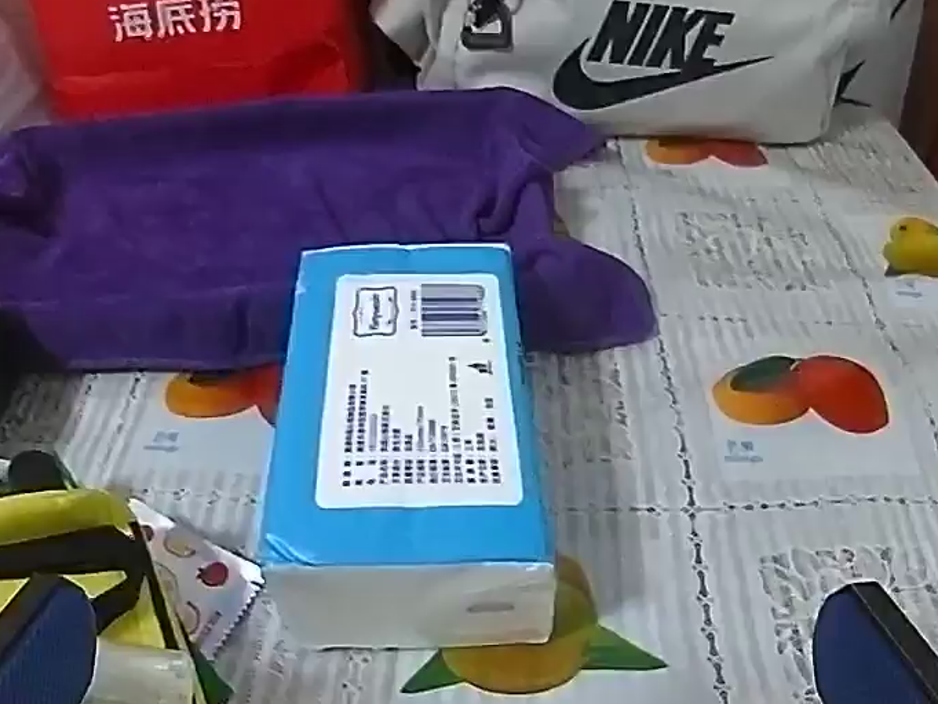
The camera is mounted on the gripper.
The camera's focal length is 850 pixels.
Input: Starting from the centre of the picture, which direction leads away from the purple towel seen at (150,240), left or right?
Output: Right.
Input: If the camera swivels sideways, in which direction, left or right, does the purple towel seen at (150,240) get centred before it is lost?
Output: Left.
